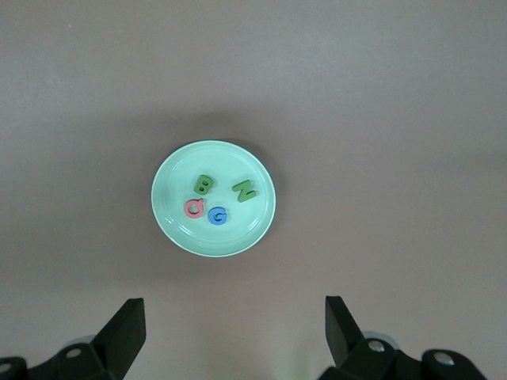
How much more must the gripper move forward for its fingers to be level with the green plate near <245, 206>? 35.3 cm.
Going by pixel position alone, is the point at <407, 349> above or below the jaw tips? Below.
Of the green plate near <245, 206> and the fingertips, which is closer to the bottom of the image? The fingertips.
